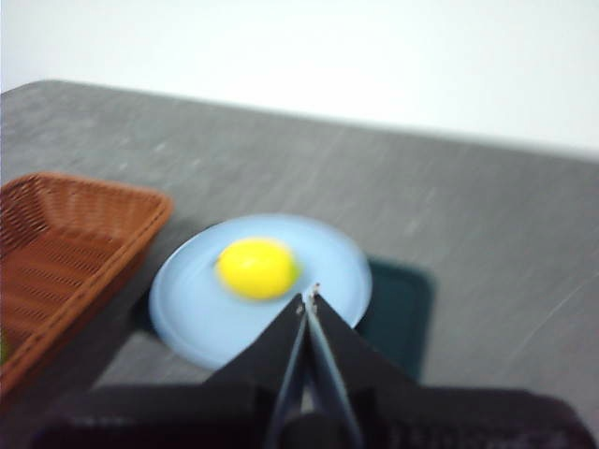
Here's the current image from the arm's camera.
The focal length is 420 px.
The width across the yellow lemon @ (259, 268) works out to 7.4 cm.
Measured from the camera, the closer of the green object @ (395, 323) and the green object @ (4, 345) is the green object @ (4, 345).
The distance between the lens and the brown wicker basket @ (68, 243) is 45.9 cm.
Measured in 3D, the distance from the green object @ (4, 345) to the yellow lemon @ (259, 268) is 19.9 cm.
